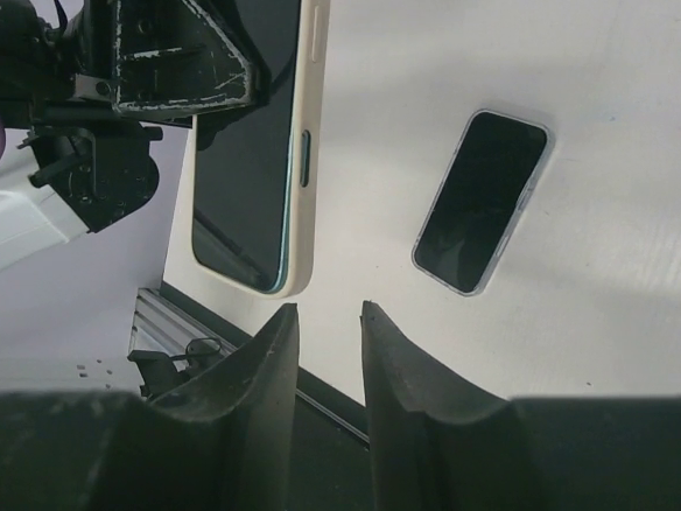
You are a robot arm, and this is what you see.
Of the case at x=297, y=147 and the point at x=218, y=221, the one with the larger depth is the point at x=218, y=221.
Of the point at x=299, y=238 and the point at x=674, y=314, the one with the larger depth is the point at x=674, y=314.
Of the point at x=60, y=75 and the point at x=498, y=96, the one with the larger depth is the point at x=498, y=96.
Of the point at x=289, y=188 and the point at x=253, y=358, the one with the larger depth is the point at x=289, y=188.
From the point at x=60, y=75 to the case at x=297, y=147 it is nineteen centimetres.
